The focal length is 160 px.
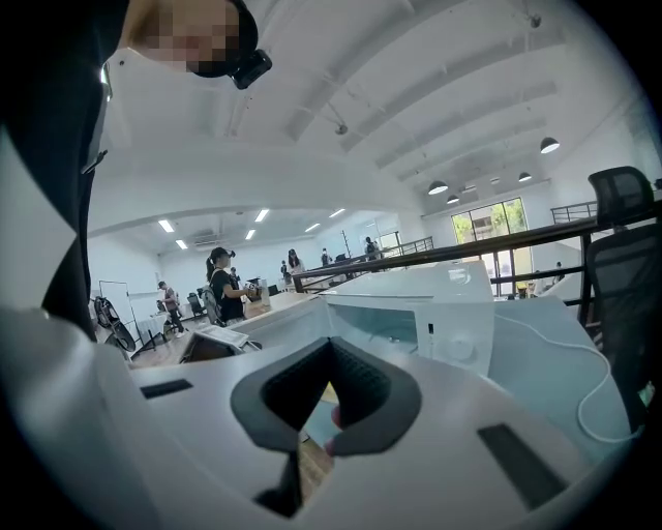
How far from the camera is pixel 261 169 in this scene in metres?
2.307

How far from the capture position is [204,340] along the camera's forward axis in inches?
7.18

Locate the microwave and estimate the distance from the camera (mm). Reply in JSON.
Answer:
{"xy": [414, 311], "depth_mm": 271}

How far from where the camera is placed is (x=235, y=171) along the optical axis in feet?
6.662

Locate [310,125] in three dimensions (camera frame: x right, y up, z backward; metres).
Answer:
(-0.362, 2.441, -2.282)

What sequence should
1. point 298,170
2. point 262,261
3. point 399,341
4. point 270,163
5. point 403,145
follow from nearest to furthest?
1. point 399,341
2. point 270,163
3. point 298,170
4. point 403,145
5. point 262,261

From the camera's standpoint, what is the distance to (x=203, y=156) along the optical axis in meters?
1.703

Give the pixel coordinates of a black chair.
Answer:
[621,259]

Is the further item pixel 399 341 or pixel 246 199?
pixel 246 199

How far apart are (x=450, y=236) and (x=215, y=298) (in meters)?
6.344

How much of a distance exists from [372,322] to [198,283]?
6187 mm

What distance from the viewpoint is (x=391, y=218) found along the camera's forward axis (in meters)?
4.698

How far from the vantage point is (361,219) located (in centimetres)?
492.2

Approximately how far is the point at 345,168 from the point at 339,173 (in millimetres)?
332

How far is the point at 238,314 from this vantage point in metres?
1.380

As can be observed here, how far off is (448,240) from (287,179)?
5.319 meters

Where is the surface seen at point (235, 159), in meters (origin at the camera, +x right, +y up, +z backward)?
(-1.543, 1.639, -2.031)

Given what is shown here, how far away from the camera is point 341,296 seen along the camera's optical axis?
0.425 meters

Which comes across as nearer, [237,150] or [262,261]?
[237,150]
